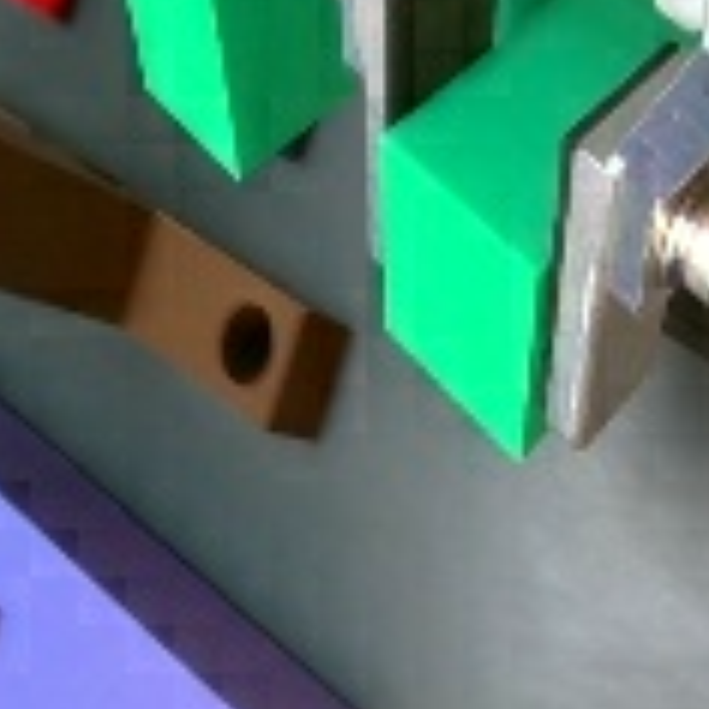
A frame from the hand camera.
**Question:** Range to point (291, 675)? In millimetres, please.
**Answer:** Looks like 286 millimetres.

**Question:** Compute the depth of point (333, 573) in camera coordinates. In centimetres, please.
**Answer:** 29.9 centimetres or so.

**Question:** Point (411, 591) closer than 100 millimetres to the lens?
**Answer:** No.

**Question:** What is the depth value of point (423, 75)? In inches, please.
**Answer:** 5.8 inches, roughly.

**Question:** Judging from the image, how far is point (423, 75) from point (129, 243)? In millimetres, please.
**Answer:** Looks like 173 millimetres.

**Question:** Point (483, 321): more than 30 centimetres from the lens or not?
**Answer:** No.

